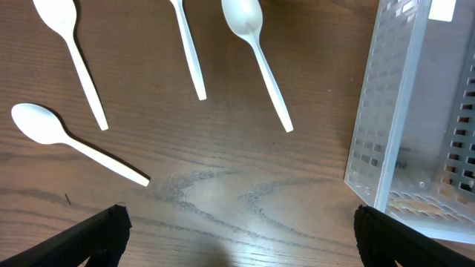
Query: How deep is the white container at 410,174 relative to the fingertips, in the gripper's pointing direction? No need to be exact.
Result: 16 cm more.
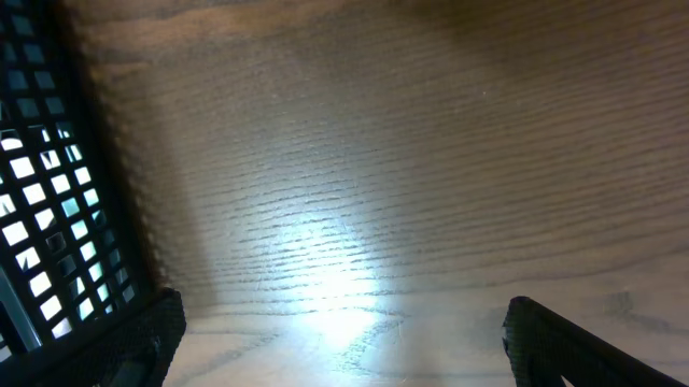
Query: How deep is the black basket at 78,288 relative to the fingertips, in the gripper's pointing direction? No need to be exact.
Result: 6 cm more.
